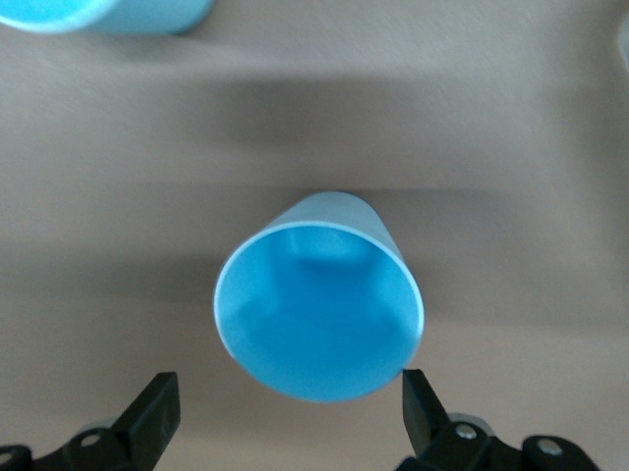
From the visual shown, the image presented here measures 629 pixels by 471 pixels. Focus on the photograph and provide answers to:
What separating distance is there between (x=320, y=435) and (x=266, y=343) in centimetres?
14.3

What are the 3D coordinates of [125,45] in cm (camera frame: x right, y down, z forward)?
(-9.7, -9.7, 19.0)

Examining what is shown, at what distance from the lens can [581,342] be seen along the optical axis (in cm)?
21.9

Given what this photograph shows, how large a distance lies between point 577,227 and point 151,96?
0.761 feet

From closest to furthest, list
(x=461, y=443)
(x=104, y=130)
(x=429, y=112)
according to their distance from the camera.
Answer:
1. (x=461, y=443)
2. (x=429, y=112)
3. (x=104, y=130)

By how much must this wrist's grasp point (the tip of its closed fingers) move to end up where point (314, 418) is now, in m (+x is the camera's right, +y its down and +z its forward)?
(0.009, 0.067, 0.101)

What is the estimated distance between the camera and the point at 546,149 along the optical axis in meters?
0.184

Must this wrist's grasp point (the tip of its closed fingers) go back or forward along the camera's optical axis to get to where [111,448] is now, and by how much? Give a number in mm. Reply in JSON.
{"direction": "back", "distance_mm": 64}

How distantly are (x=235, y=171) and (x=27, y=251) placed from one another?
6.06 inches

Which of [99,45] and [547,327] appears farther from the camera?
[547,327]

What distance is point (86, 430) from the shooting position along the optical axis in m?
0.106

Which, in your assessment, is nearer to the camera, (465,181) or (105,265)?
(465,181)

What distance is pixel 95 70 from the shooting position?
196 millimetres

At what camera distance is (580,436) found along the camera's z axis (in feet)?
0.798

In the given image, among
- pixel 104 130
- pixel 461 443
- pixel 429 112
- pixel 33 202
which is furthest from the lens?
pixel 33 202

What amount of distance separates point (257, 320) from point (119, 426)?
0.224ft

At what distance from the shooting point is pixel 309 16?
0.175m

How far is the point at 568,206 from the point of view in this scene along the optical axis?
192mm

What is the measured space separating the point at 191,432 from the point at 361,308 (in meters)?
0.185

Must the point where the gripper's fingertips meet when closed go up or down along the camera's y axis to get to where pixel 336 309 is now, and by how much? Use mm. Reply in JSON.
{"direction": "up", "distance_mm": 22}

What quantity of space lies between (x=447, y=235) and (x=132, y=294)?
7.81 inches

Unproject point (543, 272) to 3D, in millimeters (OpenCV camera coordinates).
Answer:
(124, 19, 207)

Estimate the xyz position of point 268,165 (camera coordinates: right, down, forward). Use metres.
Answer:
(-0.026, -0.038, 0.204)

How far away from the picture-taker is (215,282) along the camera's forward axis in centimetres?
23.5

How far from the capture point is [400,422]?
25.7 centimetres

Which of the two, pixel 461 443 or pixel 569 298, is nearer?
pixel 461 443

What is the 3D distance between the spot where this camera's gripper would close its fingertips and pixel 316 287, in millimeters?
58
